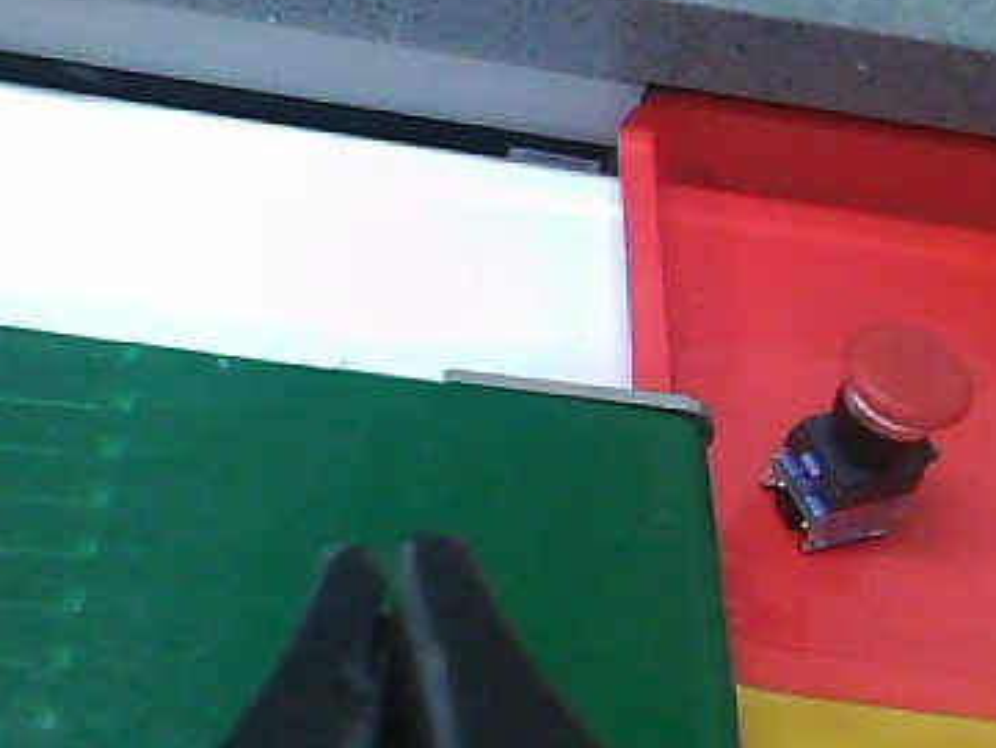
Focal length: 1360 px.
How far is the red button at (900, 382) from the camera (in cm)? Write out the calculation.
True span ≈ 3.5 cm
Opposite edges: (845, 382), (969, 382)
Apparent span = 969 - 845 = 124 px
Depth = focal length × true span / apparent span = 1360 × 3.5 / 124 = 38.4 cm
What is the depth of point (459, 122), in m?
0.56
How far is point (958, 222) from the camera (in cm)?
55.4
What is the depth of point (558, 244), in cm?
52.9
